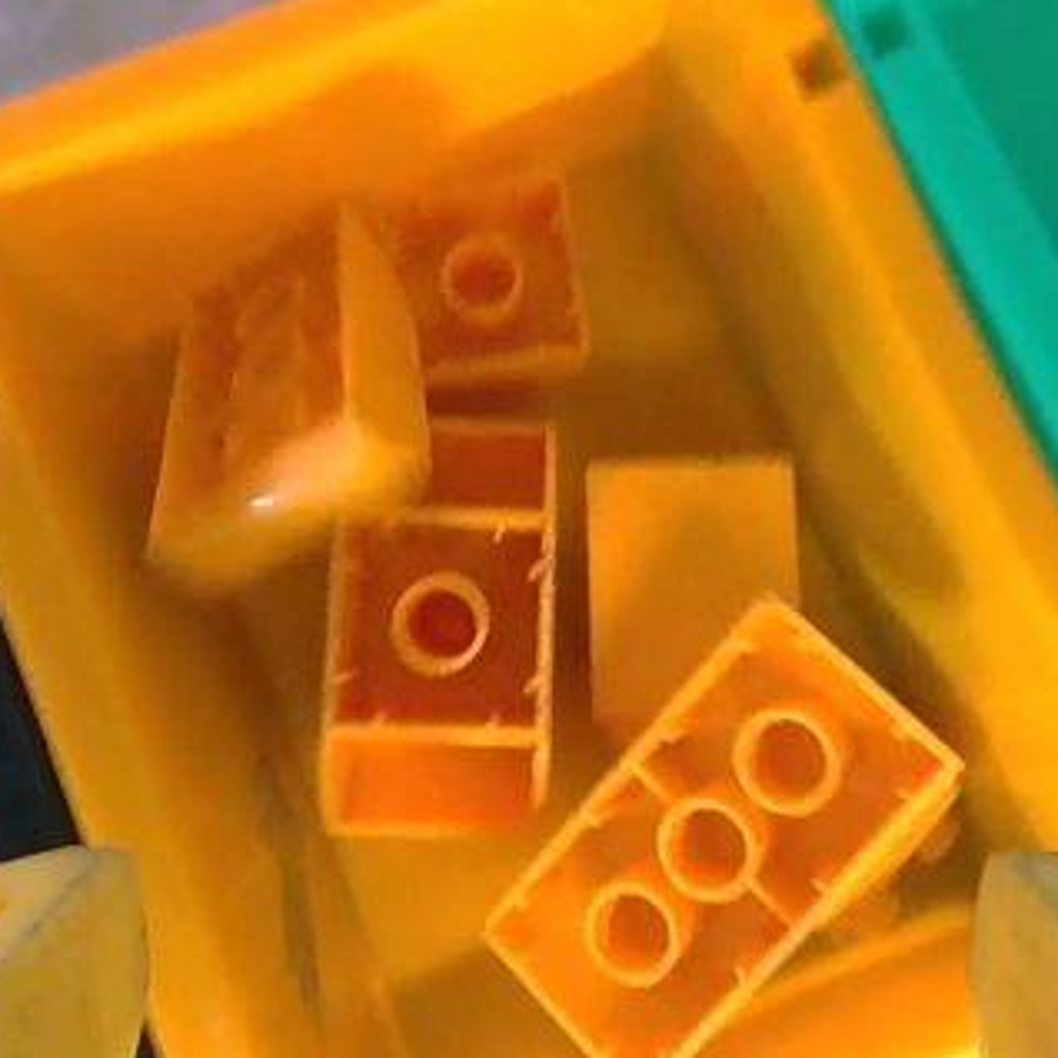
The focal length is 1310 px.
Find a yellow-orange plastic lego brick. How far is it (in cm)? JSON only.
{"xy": [780, 790], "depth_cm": 16.9}
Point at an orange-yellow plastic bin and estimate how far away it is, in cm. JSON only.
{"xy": [630, 34], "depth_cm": 19.2}
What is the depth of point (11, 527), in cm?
15.3
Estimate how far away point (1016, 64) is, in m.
0.243
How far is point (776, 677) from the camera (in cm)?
17.5
